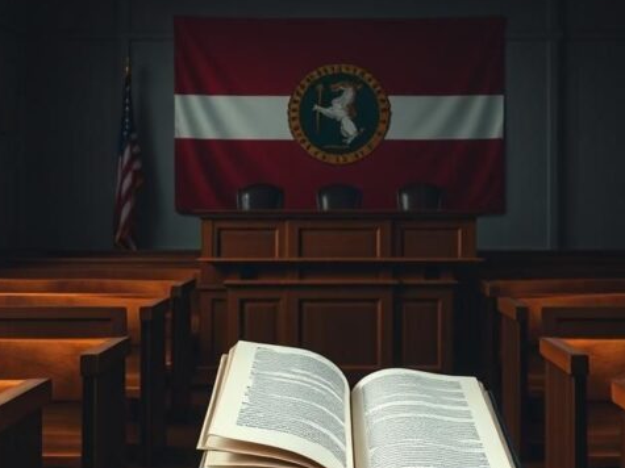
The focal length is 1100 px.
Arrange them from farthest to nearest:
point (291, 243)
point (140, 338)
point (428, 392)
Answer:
point (291, 243)
point (140, 338)
point (428, 392)

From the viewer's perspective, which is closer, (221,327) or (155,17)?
(221,327)

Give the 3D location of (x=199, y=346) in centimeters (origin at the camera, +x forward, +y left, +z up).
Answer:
(644, 66, -66)

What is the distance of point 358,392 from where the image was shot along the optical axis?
4.99ft

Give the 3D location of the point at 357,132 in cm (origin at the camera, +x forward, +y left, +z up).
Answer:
(1004, -41, 92)

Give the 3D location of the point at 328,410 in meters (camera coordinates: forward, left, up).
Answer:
(1.34, -0.02, -0.22)

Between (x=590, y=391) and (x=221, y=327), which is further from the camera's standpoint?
(x=221, y=327)

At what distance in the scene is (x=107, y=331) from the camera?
12.4ft

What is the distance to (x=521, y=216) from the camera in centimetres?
1015

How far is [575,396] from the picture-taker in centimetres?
270

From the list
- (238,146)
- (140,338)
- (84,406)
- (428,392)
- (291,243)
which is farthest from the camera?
(238,146)

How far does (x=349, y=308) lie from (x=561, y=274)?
1.35 metres

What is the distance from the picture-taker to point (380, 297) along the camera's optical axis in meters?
6.25

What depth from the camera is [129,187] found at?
9892mm

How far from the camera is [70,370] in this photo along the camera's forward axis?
2.92m

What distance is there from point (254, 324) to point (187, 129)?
4.18m

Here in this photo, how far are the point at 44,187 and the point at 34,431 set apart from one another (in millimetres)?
8170

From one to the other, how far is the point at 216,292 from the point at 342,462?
5209mm

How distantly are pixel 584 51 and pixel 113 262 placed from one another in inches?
203

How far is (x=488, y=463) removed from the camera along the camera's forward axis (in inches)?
48.4

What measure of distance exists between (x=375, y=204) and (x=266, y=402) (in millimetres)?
8738

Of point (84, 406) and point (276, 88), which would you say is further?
point (276, 88)

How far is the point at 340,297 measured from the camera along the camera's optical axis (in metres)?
6.26
